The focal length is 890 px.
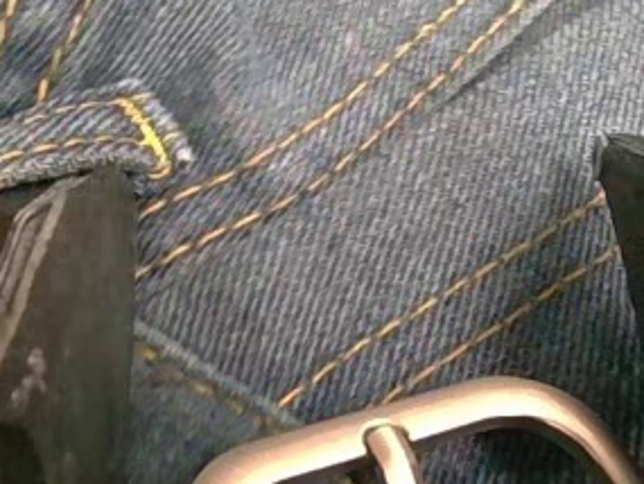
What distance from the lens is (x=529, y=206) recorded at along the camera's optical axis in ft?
0.354

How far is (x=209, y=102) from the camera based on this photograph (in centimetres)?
10.3

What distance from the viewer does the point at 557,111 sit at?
0.368ft

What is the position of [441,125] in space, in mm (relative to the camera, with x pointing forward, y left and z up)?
(111, -15, 15)

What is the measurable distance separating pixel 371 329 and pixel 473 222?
1.8 centimetres

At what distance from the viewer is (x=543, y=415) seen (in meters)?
0.093

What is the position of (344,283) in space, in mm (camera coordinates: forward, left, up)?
(103, -3, -5)

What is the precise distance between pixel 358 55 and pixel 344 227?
0.074ft

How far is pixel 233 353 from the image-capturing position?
9.9 cm

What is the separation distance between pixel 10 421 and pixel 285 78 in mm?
60

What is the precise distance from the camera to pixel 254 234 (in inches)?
4.05

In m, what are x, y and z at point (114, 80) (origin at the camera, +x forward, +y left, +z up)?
(0.100, 0.024, 0.019)

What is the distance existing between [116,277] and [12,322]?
0.023 meters

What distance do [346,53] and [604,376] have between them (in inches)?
1.95

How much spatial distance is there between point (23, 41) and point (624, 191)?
67mm

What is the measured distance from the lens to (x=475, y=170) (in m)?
0.109

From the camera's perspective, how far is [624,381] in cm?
10.3

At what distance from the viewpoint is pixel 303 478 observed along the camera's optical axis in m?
0.087
